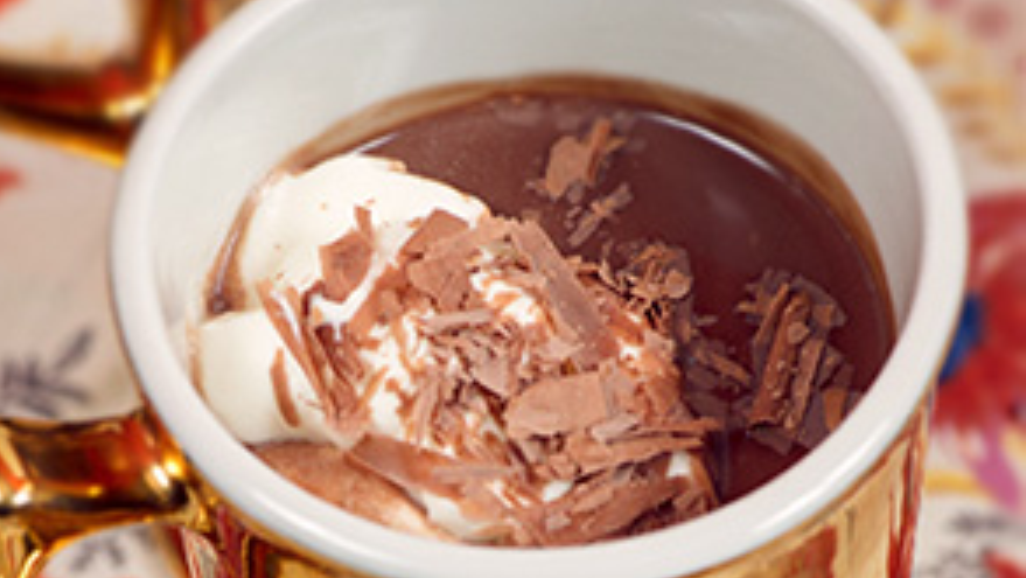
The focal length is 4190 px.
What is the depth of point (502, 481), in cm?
40.9
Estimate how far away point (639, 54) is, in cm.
44.8
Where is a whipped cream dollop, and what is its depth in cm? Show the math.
Pixel: (442, 362)
Opposite edges: (225, 264), (709, 488)
Apparent size = sqrt((709 - 225)^2 + (488 - 264)^2) = 533 px
Actual size ≈ 5.3 cm
Distance = focal length * actual size / apparent size = 4190 * 5.3 / 533 = 41.7 cm
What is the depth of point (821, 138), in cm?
43.7
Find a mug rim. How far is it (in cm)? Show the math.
Pixel: (544, 562)
Opposite edges: (117, 296), (964, 246)
Apparent size = sqrt((964 - 117)^2 + (296 - 246)^2) = 848 px
Actual size ≈ 8.2 cm
Distance = focal length * actual size / apparent size = 4190 * 8.2 / 848 = 40.5 cm
